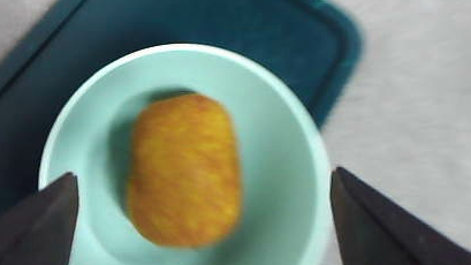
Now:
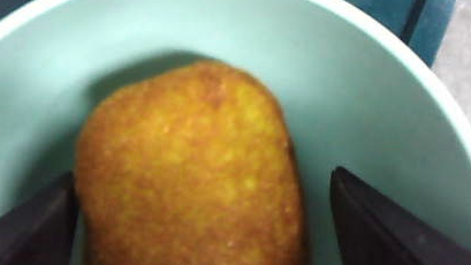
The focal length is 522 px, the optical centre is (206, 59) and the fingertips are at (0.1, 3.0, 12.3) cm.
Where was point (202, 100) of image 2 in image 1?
[196, 107]
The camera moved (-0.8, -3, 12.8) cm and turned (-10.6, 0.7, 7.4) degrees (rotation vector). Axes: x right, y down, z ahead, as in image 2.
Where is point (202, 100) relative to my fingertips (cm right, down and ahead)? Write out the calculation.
Same point in image 1: (196, 107)
Lens distortion: small
Corrected for the turn = (196, 107) rotated by (10.6, -0.7, -7.4) degrees = (190, 12)
Parallax in y = 12 - 100 = -88 px
Pixels from centre = 12 - 59 = -47 px
Depth = (focal length * move down - pixels from centre * move ahead) / parallax = (522 * (-3) - (-47) * 12.8) / (-88) = (-1566 - (-601.6)) / (-88) = -964.4 / (-88) = 11.0 cm
Right of the camera = (x - centre x) * depth / focal length = (202 - 206) * 11.0 / 522 = -0.1 cm
Down from the camera = (y - centre y) * depth / focal length = (100 - 59) * 11.0 / 522 = 0.9 cm
From the fingertips = (right, down, depth) - fingertips = (-0.1, 0.9, 11.0) - (0.1, 3.0, 12.3) = (-0.2, -2.1, -1.3) cm
Is that point where the fingertips would close? no
